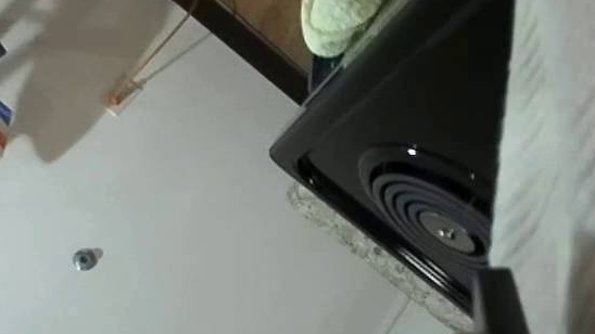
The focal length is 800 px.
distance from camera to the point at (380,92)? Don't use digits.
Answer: two feet
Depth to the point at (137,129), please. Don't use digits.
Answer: eight feet
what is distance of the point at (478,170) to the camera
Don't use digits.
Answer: two feet
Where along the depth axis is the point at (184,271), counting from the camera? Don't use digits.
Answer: eight feet
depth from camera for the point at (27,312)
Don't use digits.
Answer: eight feet
